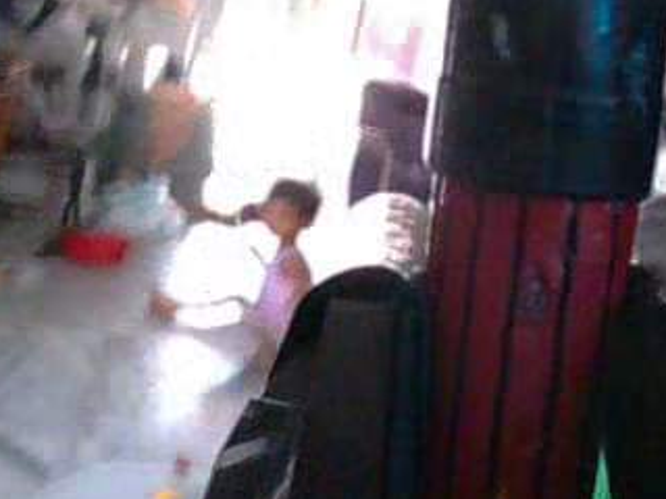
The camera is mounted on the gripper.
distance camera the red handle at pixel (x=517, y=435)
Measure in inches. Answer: 3.2
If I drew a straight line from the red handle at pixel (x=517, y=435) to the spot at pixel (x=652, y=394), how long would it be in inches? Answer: 0.6
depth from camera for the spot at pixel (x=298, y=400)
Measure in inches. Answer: 3.0
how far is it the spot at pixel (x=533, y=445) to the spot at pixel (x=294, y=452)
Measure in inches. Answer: 1.0
